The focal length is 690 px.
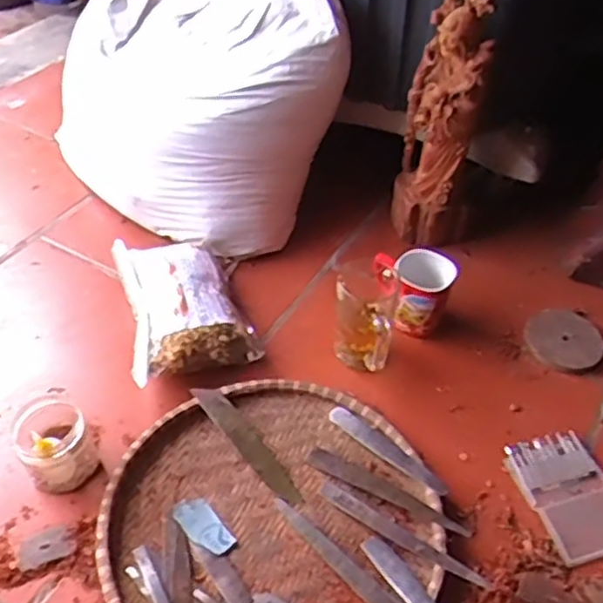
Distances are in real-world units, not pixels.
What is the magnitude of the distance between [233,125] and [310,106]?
0.11 metres

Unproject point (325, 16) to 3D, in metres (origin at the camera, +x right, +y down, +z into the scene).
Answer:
(0.032, -0.383, 0.912)

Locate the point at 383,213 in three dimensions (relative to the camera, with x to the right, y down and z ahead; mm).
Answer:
(124, -132, 1035)

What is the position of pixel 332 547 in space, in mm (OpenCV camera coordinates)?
(31, 244, 687)

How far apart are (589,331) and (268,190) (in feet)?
1.55

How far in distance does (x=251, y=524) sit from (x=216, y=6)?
2.389ft

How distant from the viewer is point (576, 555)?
700mm

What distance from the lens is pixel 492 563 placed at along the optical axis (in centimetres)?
69.5

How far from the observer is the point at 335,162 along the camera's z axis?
3.392ft

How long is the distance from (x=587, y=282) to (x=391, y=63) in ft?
1.38

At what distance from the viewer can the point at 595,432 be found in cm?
82.1

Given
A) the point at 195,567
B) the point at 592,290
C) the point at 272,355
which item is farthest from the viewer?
the point at 592,290

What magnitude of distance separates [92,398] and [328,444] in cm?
29.0

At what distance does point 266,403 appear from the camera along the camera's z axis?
2.675 ft

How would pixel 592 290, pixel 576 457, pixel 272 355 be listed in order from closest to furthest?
pixel 576 457 → pixel 272 355 → pixel 592 290

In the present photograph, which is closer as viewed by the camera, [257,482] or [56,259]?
[257,482]

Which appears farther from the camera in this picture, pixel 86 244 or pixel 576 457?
pixel 86 244

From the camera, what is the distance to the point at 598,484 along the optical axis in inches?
29.76

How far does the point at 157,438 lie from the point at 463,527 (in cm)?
34.1

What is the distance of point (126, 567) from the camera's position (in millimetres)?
672

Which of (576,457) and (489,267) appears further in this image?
(489,267)

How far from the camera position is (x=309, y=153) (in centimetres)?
101.1

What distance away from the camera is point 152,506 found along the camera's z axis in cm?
71.9
